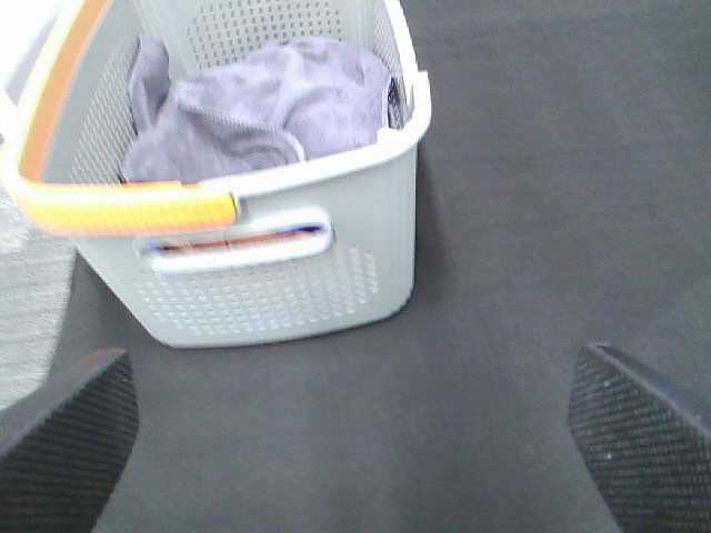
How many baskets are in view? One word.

One

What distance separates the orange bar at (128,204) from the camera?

About 302 millimetres.

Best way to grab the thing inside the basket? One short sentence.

Pinch a raised fold of the cloth and lift it straight up so it clears the basket rim.

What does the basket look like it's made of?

Light grey molded plastic

